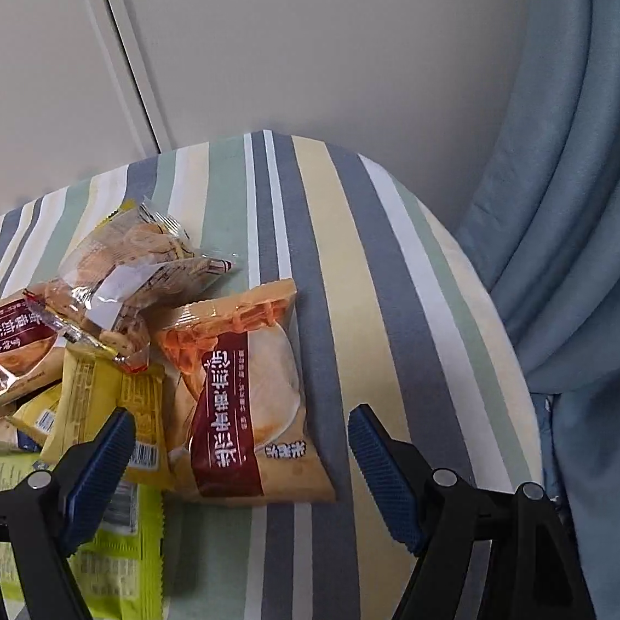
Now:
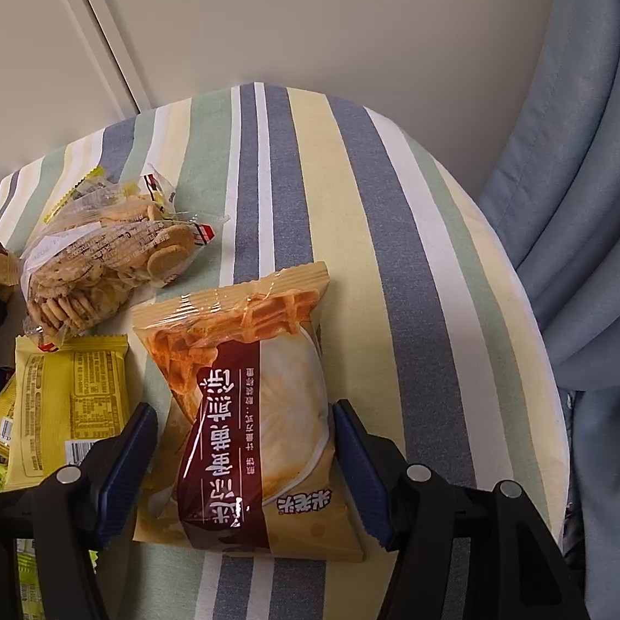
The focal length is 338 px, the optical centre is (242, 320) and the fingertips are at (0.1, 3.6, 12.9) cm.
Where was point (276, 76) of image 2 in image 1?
[281, 124]
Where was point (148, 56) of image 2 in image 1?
[171, 102]
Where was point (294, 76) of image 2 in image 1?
[297, 123]
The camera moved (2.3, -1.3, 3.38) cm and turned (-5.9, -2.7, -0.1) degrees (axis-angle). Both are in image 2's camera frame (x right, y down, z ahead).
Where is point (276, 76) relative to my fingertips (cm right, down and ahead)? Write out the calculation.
In image 1: (281, 124)
Lens distortion: large, but it has little effect on this depth
Corrected for the turn = (281, 124) rotated by (5.9, 2.7, 0.1) degrees = (301, 73)
Parallax in x = 301 − 276 = 25 px
Pixels from centre = 301 − 242 = 59 px
Depth = (focal length × move right − pixels from centre × move ahead) / parallax = (338 × 2.3 − 59 × 3.38) / 25 = (777.4 − 199.42) / 25 = 577.98 / 25 = 23.1 cm
Right of the camera ≈ 2.9 cm
Down from the camera ≈ -20.7 cm
From the fingertips = (right, down, depth) − fingertips = (2.9, -20.7, 23.1) − (0.1, 3.6, 12.9) = (2.8, -24.3, 10.2) cm
Would closing now pinch that exact spot? no
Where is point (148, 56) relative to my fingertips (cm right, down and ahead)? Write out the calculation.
In image 1: (171, 102)
Lens distortion: too large to triangulate
Estimated depth ≈ 19.8 cm
Right of the camera ≈ -7.4 cm
Down from the camera ≈ -20.8 cm
From the fingertips = (right, down, depth) − fingertips = (-7.4, -20.8, 19.8) − (0.1, 3.6, 12.9) = (-7.5, -24.4, 6.9) cm
Would closing now pinch that exact spot? no
